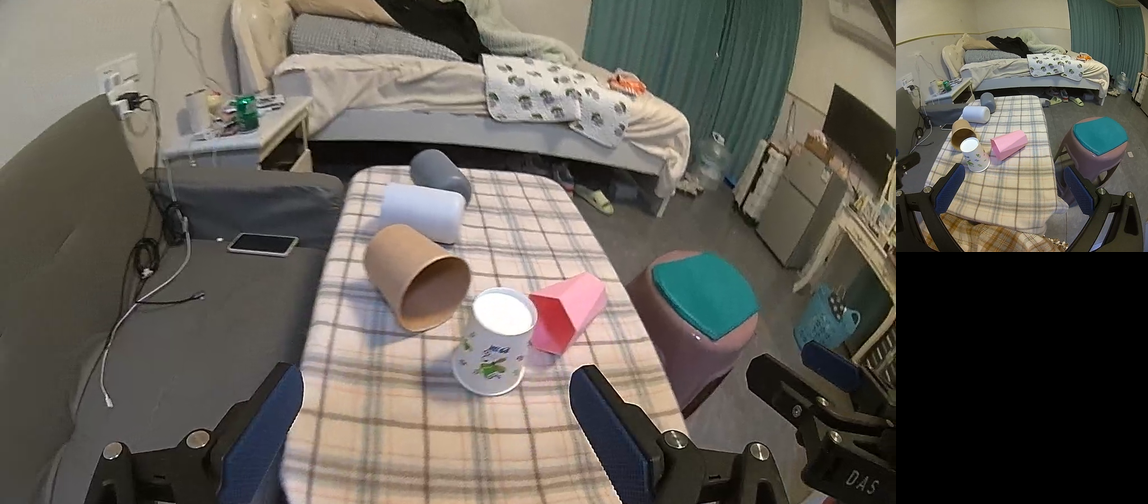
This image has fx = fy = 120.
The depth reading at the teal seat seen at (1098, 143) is 15.9 inches.
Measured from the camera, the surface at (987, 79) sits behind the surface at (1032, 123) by 34.8 inches.
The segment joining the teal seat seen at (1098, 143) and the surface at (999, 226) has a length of 17.3 inches.
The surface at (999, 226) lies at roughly 7.4 inches from the camera.
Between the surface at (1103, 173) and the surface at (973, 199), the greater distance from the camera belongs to the surface at (1103, 173).
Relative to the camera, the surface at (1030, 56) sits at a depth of 49.5 inches.
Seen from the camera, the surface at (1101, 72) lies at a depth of 45.6 inches.
